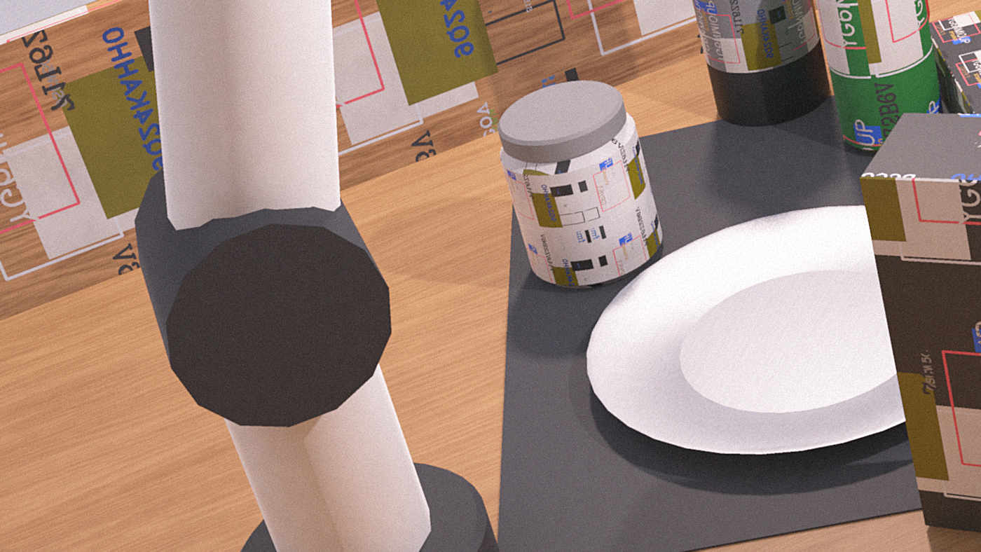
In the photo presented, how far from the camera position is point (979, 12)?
1.28 metres

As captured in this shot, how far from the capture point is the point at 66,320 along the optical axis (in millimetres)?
1342

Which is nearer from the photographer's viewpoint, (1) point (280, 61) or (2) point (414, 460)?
(1) point (280, 61)

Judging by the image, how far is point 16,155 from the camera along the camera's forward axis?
1.48 m

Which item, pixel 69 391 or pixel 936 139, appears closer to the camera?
pixel 936 139

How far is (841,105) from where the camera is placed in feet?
4.08

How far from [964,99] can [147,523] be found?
533 mm

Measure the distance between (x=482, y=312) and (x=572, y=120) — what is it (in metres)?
0.13

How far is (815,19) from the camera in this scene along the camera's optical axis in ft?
4.30

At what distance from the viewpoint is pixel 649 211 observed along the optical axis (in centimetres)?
119.7

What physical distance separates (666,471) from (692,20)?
2.130 feet

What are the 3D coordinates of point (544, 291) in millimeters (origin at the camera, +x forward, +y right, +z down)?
(1213, 33, 9)

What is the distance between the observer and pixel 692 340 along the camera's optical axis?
1120 millimetres

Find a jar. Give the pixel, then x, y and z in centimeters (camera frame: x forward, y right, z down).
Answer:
(579, 184), at (116.1, 5.1, -5.2)

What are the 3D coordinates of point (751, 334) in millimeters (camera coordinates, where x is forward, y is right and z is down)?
(1110, 143, 32)

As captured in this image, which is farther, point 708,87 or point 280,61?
point 708,87

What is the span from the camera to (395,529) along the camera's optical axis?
95.4cm

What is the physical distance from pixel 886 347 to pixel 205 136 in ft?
1.33
